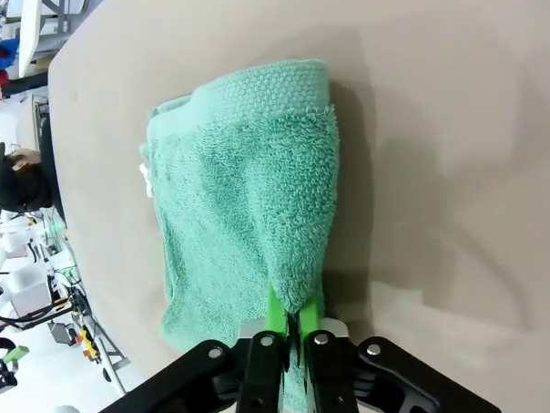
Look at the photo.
measured depth of the surface at (225,174):
155 mm
measured depth of the surface at (290,181):
124 mm
the surface at (339,226) depth:
159 mm
depth of the surface at (366,197):
144 mm
direct distance the surface at (366,197)–the surface at (290,181):
41 mm
